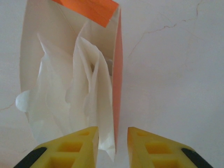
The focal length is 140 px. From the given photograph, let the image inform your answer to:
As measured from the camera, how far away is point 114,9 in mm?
71

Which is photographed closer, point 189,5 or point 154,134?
point 154,134

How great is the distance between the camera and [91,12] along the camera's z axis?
0.077 meters

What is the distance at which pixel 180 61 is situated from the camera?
0.714 feet

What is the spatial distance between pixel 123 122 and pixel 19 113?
0.142 metres

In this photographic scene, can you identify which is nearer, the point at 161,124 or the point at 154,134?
the point at 154,134

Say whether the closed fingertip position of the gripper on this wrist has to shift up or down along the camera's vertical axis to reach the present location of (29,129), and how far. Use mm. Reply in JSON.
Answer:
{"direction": "down", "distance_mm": 27}

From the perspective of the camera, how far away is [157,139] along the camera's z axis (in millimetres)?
71

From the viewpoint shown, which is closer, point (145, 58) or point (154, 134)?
point (154, 134)

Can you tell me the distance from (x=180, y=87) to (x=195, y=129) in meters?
0.067

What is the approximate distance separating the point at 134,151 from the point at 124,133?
130mm

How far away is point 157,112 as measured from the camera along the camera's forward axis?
0.668 feet

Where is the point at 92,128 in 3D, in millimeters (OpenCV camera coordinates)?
(-12, 27, 85)

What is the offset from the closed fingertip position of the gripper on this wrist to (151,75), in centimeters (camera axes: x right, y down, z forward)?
(6.0, -4.6, 11.6)

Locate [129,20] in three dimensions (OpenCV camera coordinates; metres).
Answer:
(0.030, -0.101, 0.217)

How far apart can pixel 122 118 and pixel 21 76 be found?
0.152 meters

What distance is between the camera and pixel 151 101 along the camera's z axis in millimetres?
205

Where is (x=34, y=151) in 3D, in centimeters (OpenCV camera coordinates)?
(-3.4, 3.0, 6.0)

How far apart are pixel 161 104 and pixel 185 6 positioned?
173mm

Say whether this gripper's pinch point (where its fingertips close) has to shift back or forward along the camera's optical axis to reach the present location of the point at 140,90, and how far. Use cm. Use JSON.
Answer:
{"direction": "forward", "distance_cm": 11.1}

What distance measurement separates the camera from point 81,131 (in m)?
0.081

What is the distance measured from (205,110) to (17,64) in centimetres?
28.6

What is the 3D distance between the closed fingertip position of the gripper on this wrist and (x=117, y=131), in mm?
101

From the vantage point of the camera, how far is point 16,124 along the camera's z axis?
0.181 m

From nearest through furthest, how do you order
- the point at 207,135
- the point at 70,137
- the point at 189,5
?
1. the point at 70,137
2. the point at 207,135
3. the point at 189,5

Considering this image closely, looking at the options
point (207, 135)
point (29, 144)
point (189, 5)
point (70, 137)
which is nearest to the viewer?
point (70, 137)

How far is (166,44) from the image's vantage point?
0.717ft
